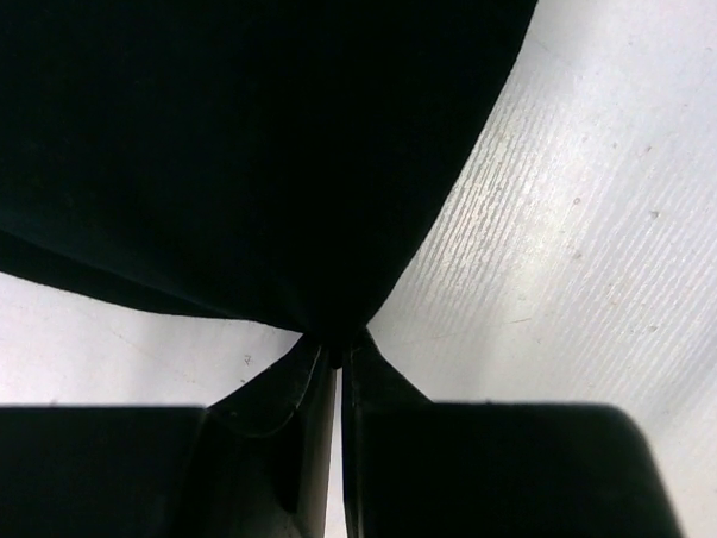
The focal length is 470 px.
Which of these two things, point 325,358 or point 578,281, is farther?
point 578,281

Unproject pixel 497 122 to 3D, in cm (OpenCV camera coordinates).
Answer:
(3.8, -4.0, 12.8)

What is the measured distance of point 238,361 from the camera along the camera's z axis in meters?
0.15

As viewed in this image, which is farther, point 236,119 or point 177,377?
point 177,377

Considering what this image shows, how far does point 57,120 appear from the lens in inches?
4.98

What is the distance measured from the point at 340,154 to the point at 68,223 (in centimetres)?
8.3

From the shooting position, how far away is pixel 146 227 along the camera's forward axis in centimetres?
13.5

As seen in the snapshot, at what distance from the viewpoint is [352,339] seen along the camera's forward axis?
14.4 centimetres

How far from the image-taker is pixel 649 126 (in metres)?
0.13

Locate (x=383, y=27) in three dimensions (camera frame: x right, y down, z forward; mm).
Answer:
(6, -60, 115)

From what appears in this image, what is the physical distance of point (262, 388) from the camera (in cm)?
8.7

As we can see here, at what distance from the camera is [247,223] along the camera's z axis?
0.441 ft

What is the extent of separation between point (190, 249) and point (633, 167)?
0.13 m

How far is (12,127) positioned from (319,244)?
90mm

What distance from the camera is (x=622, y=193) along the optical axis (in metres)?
0.14

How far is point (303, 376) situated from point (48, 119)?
10.2 cm

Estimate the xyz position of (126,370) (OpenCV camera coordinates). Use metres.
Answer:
(-0.078, 0.034, 0.154)

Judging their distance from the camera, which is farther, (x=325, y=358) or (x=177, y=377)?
(x=177, y=377)

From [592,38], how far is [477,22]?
3.2 cm

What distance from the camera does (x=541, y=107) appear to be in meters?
0.13

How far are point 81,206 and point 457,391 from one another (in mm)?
132
